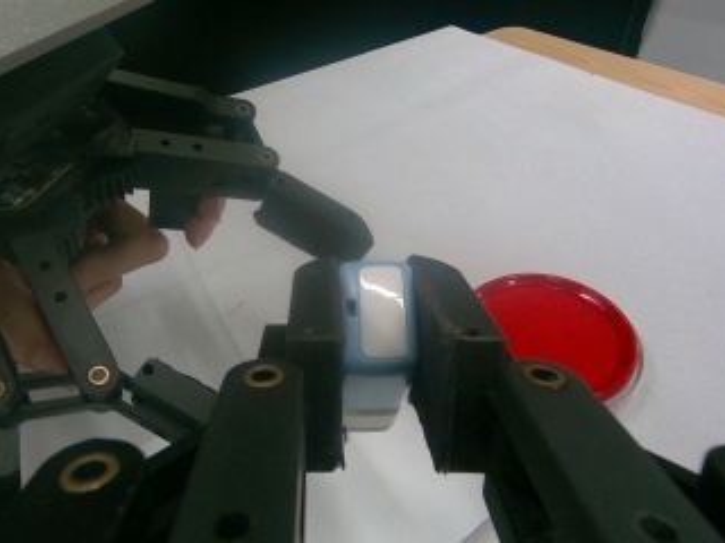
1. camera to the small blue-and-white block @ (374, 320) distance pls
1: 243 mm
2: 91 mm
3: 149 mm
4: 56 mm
2
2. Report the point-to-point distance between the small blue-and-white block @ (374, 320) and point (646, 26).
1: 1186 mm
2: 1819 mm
2
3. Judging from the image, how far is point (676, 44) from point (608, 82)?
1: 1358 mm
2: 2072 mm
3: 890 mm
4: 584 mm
1
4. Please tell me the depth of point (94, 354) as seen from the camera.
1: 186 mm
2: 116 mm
2
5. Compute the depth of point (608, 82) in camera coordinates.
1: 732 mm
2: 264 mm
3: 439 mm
3
